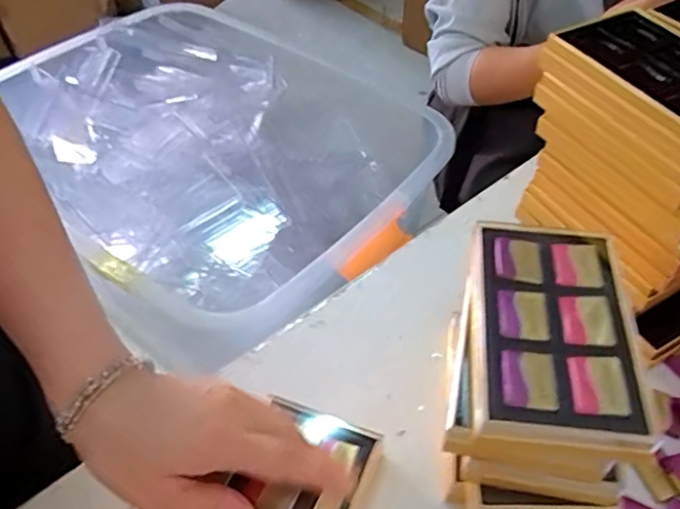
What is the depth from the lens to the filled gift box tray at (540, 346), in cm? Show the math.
Opposite edges: (550, 230), (550, 467)
Actual size across the view ≈ 16.0 cm
Size in pixels = 467 - 230 = 237 px
Focal length ≈ 580 px
Distance = focal length · actual size / size in pixels = 580 · 16.0 / 237 = 39.2 cm
